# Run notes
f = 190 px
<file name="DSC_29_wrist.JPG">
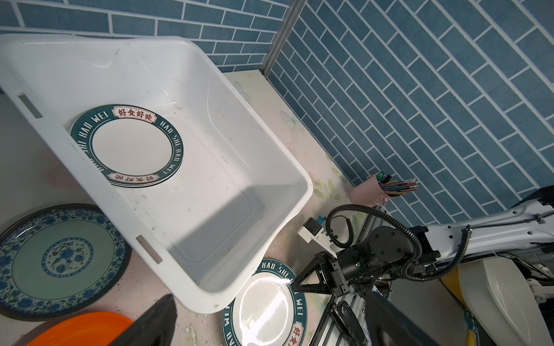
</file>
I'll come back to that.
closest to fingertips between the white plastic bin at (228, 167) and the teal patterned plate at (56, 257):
The teal patterned plate
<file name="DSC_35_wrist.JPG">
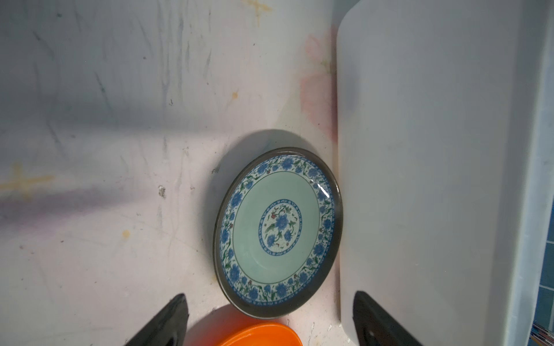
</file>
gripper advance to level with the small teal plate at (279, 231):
97 millimetres
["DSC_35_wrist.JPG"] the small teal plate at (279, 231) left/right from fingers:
12 millimetres to the right
